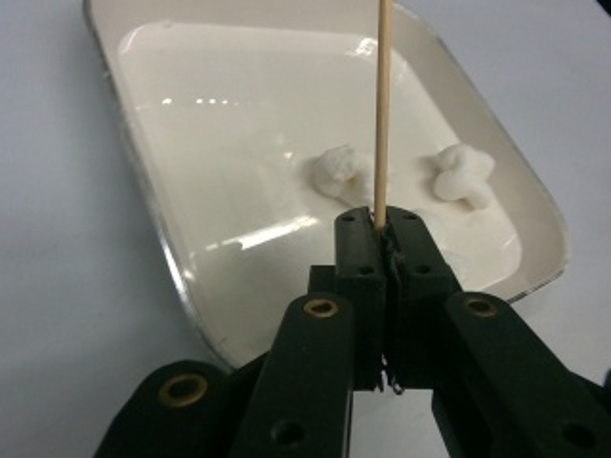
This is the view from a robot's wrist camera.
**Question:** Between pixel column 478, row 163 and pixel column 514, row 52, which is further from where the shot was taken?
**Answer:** Pixel column 514, row 52.

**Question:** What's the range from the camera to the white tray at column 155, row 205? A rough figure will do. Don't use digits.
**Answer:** Ten centimetres.

